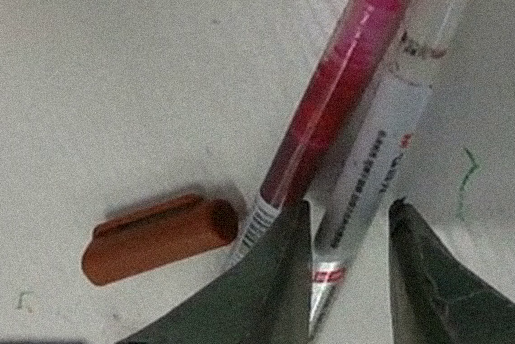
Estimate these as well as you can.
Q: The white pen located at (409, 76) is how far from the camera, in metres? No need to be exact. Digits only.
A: 0.14
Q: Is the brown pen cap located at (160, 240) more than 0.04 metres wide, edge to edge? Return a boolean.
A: False
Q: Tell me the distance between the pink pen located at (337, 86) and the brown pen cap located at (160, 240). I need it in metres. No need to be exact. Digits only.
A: 0.06
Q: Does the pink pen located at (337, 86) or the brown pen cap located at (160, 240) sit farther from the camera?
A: brown pen cap
